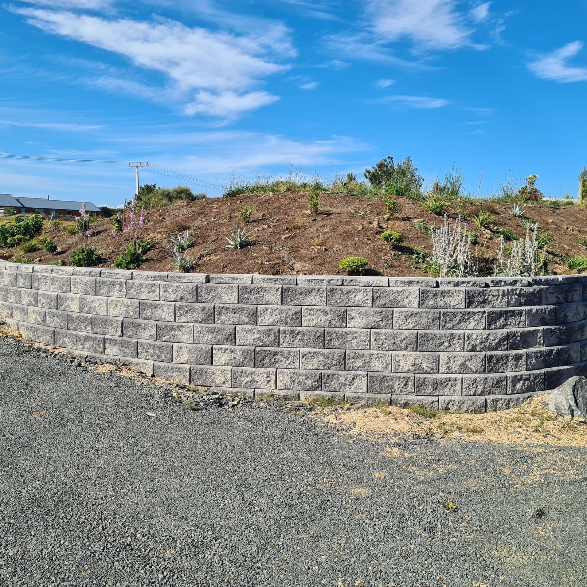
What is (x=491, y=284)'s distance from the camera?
6383 mm

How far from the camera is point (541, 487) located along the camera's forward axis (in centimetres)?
440

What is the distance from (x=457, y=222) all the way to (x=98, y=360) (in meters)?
5.97

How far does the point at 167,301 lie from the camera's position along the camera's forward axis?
6932 mm

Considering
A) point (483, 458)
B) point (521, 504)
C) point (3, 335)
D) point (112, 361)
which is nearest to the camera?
point (521, 504)

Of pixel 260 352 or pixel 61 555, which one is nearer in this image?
pixel 61 555

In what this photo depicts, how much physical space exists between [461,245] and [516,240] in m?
2.31

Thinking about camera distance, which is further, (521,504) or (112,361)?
(112,361)

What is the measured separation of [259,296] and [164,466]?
2571 mm

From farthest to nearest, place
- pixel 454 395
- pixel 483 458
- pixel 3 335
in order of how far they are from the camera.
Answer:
pixel 3 335, pixel 454 395, pixel 483 458

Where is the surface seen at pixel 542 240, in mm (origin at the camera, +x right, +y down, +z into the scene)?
(4568, -975, 8874)

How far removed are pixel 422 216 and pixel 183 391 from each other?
5487 millimetres

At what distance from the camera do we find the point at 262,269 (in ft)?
24.5

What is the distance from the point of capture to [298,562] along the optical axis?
3.15 metres

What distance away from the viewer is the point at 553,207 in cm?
1310

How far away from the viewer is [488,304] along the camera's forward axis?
248 inches

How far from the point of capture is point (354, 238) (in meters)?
8.14

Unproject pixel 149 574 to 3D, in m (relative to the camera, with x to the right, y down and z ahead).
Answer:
(-0.91, 1.77, 3.06)

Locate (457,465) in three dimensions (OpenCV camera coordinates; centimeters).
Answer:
(161, 169, 475)

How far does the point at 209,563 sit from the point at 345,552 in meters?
0.90

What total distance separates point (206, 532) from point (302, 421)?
2.30m

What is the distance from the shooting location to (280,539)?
3.39 m

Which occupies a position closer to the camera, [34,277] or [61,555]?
[61,555]
